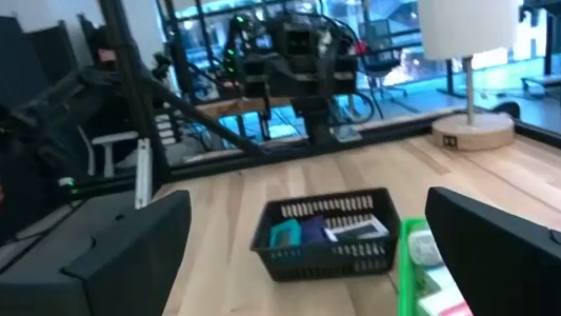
<question>Estimate how far the spot at pixel (358, 0) lies from the green basket at pixel (406, 289) in the physical scene.</question>
<answer>4.06 meters.</answer>
<question>Tell me if the spot at pixel (406, 66) is beyond 3 meters from the camera. Yes or no?</question>
<answer>Yes.</answer>
<question>camera to the spot at pixel (531, 86) distance pls</question>
<answer>3.70 meters.</answer>
